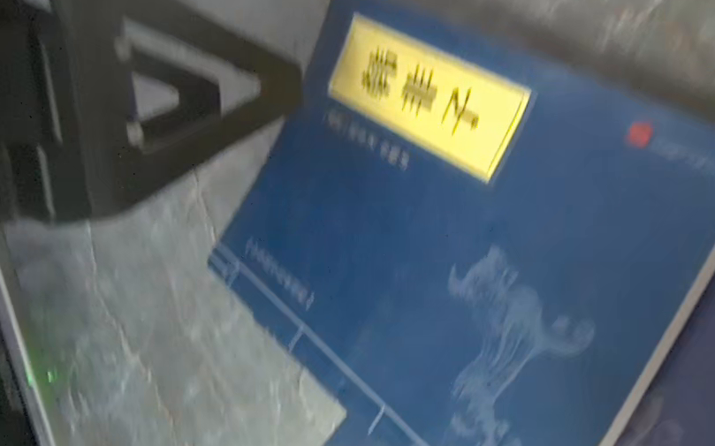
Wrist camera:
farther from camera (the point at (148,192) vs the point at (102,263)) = point at (102,263)
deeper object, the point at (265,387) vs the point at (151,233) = point at (151,233)
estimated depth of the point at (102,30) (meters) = 0.175
